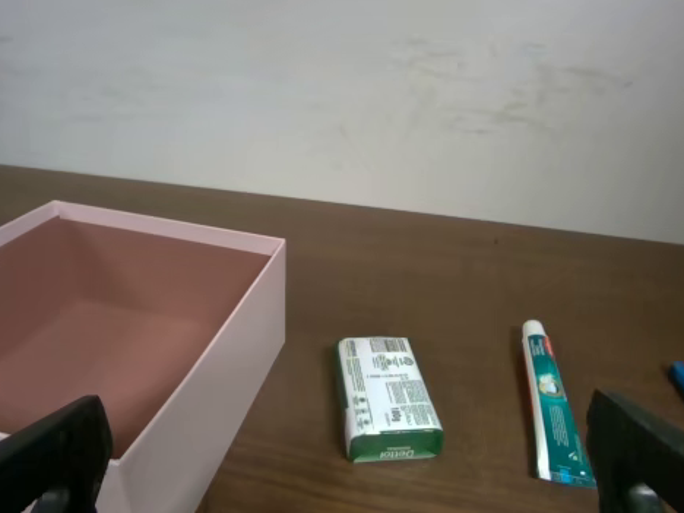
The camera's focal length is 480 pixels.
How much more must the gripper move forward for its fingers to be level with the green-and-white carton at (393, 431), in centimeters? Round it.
It's 13 cm.
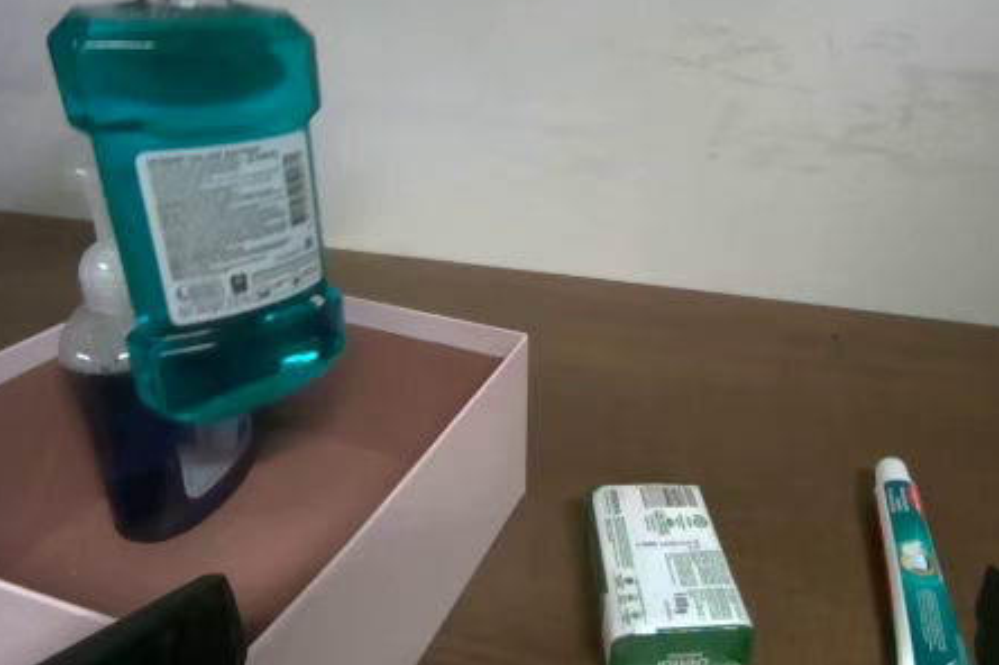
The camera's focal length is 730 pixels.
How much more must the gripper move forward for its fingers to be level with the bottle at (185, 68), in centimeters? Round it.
It's 15 cm.
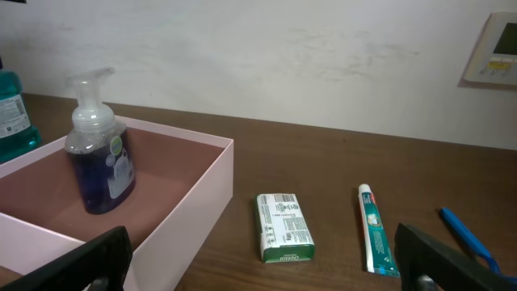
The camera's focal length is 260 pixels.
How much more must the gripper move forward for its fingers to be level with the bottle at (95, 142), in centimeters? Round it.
It's 20 cm.
